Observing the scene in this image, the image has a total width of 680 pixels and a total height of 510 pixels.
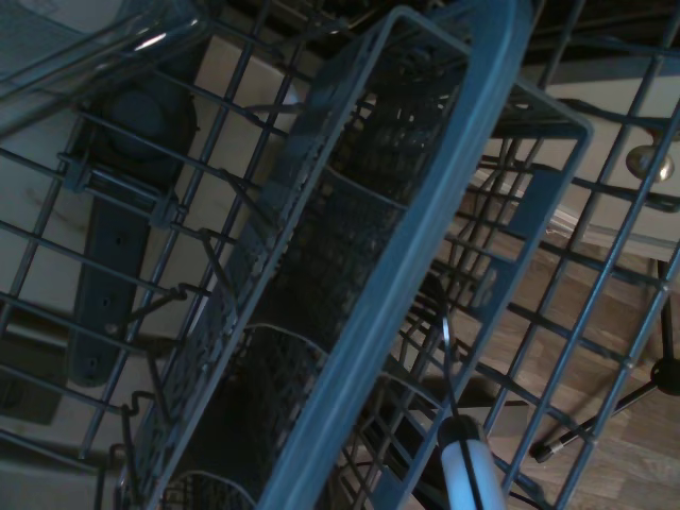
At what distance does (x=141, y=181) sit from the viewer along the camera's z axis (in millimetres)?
322

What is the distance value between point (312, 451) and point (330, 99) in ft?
0.49

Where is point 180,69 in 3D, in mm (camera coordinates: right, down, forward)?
(-84, -94, 319)

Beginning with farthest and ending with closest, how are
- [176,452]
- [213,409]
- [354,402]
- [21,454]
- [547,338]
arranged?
[547,338], [21,454], [213,409], [176,452], [354,402]

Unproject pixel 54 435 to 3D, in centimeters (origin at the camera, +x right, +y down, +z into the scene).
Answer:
(-31.0, 18.6, 67.9)

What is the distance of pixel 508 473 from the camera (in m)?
0.26

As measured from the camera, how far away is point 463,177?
135mm

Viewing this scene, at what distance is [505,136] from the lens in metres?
0.28

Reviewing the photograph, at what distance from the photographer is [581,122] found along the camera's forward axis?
0.749 ft

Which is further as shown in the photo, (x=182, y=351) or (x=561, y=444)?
(x=561, y=444)

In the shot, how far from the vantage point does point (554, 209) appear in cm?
23.2

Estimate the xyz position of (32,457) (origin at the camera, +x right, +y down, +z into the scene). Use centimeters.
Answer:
(-32.6, 20.5, 66.2)

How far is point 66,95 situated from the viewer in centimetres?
23.0

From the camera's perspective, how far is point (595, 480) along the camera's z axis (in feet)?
4.77

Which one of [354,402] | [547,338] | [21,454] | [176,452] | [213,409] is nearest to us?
[354,402]

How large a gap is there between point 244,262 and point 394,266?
0.14m

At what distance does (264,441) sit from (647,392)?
4.220 feet

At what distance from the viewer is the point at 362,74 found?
20.6 cm

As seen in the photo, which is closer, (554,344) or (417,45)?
(417,45)

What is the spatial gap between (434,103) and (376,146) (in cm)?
4.8

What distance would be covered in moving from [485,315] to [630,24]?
7.53 inches

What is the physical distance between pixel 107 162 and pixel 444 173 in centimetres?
23.8

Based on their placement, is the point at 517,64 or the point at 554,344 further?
the point at 554,344
